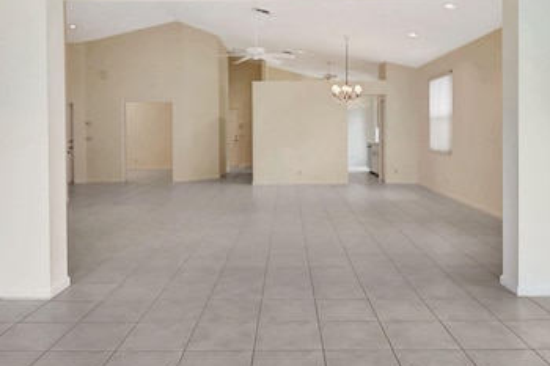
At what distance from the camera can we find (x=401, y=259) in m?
4.71

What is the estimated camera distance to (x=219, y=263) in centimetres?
473

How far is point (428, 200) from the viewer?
850cm

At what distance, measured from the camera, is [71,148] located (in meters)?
12.0

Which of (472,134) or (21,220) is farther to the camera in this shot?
(472,134)

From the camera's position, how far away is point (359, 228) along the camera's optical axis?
620 cm

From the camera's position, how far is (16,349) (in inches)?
117

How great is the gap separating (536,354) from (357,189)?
7565mm

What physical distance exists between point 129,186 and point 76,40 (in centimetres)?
385

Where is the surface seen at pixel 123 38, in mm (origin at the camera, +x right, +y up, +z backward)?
(-3779, 3637, -11854)

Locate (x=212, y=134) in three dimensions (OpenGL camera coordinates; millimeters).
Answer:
(-1625, 1325, -12737)

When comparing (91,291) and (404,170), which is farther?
(404,170)

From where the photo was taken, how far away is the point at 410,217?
688 centimetres

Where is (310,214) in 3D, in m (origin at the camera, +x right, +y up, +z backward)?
(0.54, -0.44, -7.31)

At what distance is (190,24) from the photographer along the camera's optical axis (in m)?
11.6

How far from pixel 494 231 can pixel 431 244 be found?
3.65 feet

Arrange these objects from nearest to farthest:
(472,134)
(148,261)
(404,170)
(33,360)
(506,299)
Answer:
1. (33,360)
2. (506,299)
3. (148,261)
4. (472,134)
5. (404,170)

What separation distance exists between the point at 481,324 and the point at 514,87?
68.7 inches

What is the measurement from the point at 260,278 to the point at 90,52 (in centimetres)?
981

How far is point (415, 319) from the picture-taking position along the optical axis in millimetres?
3301

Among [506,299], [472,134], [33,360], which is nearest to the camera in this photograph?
[33,360]

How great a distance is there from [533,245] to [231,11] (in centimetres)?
685

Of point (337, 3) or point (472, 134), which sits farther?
point (472, 134)
